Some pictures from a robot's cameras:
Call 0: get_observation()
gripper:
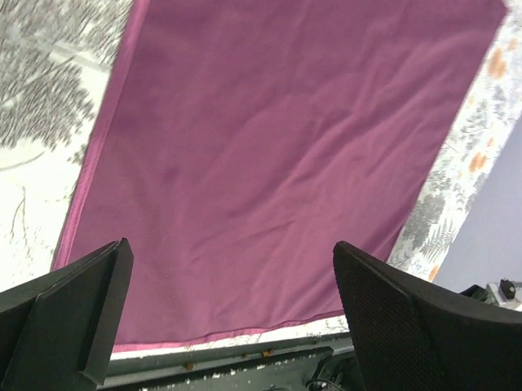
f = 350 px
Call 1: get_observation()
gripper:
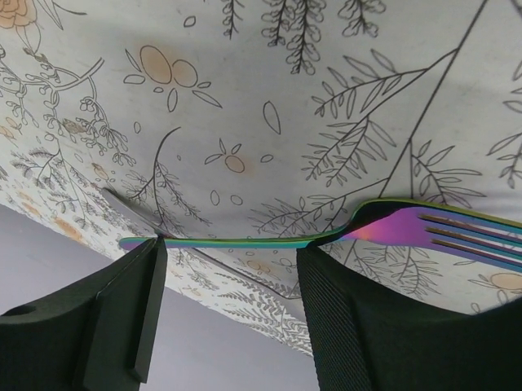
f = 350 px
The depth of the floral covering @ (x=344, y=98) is 8.8 cm.
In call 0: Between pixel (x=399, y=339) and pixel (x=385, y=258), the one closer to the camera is pixel (x=399, y=339).
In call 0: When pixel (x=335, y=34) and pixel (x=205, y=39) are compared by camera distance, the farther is pixel (x=335, y=34).
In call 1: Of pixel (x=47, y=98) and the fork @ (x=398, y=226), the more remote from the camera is pixel (x=47, y=98).
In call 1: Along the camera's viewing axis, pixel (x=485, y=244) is 10.6 cm out.
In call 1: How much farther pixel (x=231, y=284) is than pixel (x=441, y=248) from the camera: 11.0 cm.
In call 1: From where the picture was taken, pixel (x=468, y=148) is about 8.6 cm away.
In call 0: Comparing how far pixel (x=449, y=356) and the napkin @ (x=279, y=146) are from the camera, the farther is the napkin @ (x=279, y=146).
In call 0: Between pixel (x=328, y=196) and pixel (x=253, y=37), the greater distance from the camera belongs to pixel (x=328, y=196).
